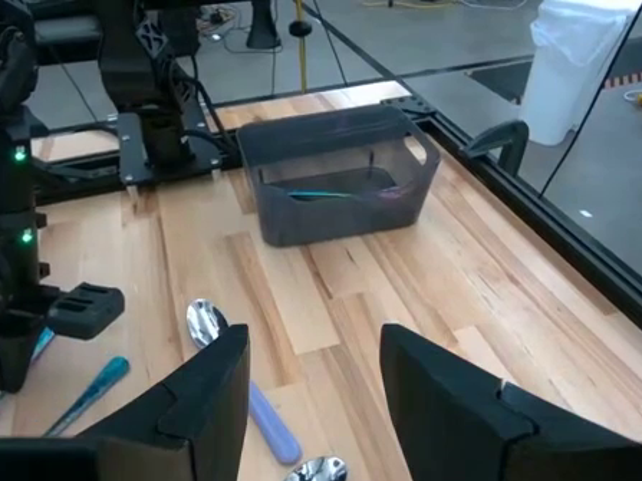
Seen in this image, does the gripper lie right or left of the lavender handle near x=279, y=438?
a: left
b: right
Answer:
b
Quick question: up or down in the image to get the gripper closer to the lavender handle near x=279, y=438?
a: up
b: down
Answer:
b
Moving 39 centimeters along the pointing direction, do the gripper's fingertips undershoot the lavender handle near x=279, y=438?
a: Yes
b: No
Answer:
b
